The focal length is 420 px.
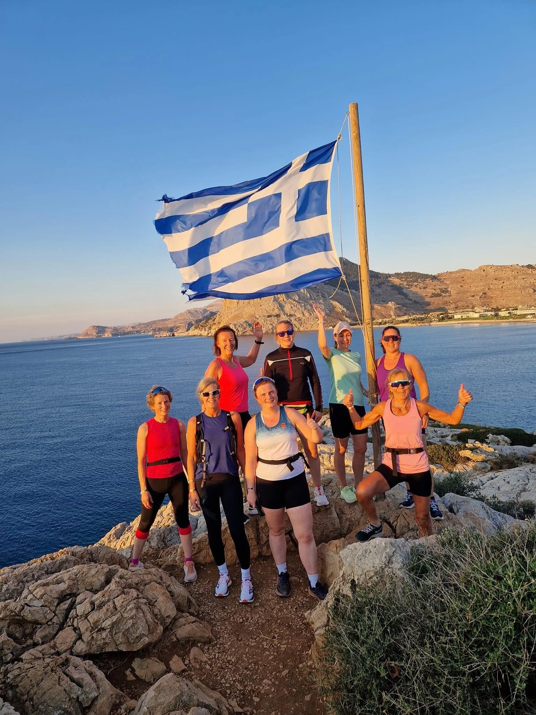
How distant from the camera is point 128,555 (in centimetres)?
714

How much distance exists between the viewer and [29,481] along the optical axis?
24.7 metres

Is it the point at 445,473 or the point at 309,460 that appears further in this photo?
the point at 445,473

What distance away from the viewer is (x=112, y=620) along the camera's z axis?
3984 mm

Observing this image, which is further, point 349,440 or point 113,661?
point 349,440

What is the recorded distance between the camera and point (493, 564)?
3.16 m

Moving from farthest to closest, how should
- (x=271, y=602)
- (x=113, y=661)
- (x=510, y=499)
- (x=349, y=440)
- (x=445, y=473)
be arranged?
(x=349, y=440), (x=445, y=473), (x=510, y=499), (x=271, y=602), (x=113, y=661)

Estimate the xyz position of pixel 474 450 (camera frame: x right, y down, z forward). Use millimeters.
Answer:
(9825, 4443, 20047)

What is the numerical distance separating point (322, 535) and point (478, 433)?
2121cm

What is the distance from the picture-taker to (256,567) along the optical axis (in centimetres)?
555

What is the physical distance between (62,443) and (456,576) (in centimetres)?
3326

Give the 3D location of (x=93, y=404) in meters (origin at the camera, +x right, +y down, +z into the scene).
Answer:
(-18.91, 5.09, 45.69)

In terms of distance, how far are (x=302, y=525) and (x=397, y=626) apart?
1.33 meters

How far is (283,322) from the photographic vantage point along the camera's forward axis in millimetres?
5676

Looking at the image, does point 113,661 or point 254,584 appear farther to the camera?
point 254,584

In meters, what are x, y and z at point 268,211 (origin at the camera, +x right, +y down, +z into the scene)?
(0.00, -2.46, 7.08)

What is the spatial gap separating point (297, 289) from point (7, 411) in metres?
49.5

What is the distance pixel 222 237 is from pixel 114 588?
221 inches

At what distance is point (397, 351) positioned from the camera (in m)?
5.37

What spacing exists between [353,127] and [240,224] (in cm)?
239

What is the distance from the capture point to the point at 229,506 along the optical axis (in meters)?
4.70

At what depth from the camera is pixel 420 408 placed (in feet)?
15.1

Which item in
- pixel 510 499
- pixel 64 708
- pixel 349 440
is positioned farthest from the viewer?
pixel 349 440
